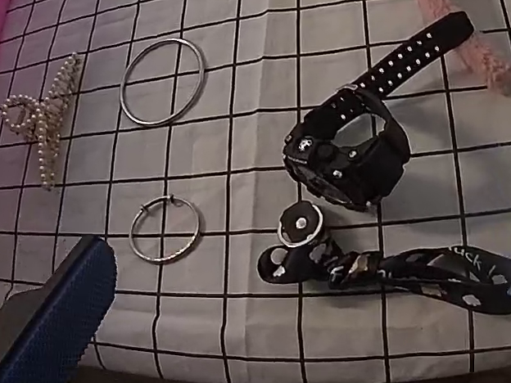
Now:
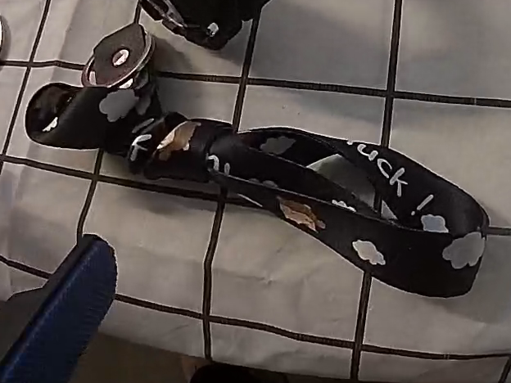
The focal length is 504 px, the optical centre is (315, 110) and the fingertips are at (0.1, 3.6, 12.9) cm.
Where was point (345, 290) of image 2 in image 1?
[460, 322]
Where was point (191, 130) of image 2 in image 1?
[365, 259]
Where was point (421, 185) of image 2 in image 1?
[488, 261]
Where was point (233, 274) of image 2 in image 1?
[398, 329]
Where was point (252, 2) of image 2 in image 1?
[388, 188]
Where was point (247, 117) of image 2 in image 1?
[387, 244]
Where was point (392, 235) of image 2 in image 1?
[481, 289]
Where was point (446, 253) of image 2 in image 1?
[509, 292]
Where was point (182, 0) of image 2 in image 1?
[352, 194]
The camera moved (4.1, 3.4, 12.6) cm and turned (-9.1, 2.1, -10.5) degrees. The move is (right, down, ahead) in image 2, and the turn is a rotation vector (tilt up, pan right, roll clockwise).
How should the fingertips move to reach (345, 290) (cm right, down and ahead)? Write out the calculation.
Same point in image 1: (460, 322)
Lens distortion: too large to triangulate
Depth by eye ≈ 13.6 cm
Right of the camera ≈ 0.8 cm
Down from the camera ≈ 5.1 cm
From the fingertips = (right, down, depth) - fingertips = (0.8, 5.1, 13.6) - (0.1, 3.6, 12.9) = (0.7, 1.5, 0.7) cm
Would the fingertips close on that exact spot? maybe
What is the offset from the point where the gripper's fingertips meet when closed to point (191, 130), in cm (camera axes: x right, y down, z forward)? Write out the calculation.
Same point in image 1: (365, 259)
Lens distortion: small
With the camera's turn undone = (365, 259) rotated by (9.1, -2.1, 10.5) degrees = (325, 180)
Parallax in x = 325 - 191 = 134 px
Pixels from centre = 325 - 315 = 10 px
Depth = (focal length · move right - pixels from centre · move ahead) / parallax = (504 · 4.1 - 10 · 12.6) / 134 = (2066.4 - 126) / 134 = 1940.4 / 134 = 14.5 cm
Right of the camera = (x - centre x) · depth / focal length = (191 - 315) · 14.5 / 504 = -3.6 cm
Down from the camera = (y - centre y) · depth / focal length = (130 - 110) · 14.5 / 504 = 0.6 cm
From the fingertips = (right, down, depth) - fingertips = (-3.6, 0.6, 14.5) - (0.1, 3.6, 12.9) = (-3.7, -3.0, 1.6) cm
Would the fingertips close on that exact spot? no
